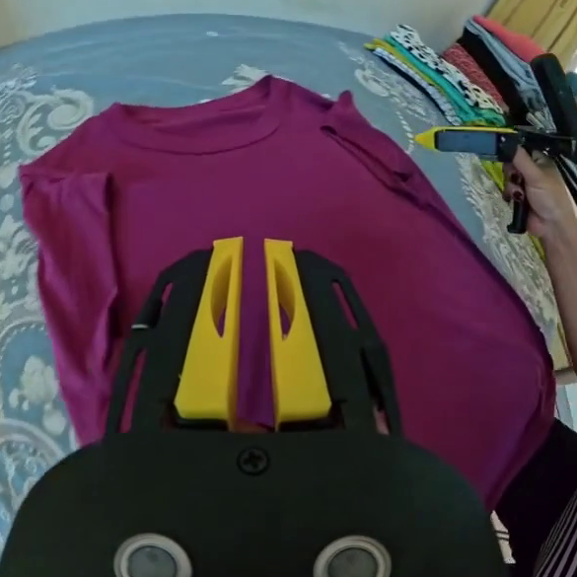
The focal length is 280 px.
The real-world distance between point [293, 112] and point [289, 208] is approximately 18.0 cm.
The distance from the camera to point [294, 130] comes out to 35.6 cm.
Relative to the camera, point [212, 39] sits at a depth of 39.7 cm.
From point [212, 39] to point [105, 146] it is 37.3 cm.
The distance from the camera to point [289, 208] comes out to 30.9 cm.
Of point [293, 112] and point [500, 269], the one nearer the lens is point [293, 112].
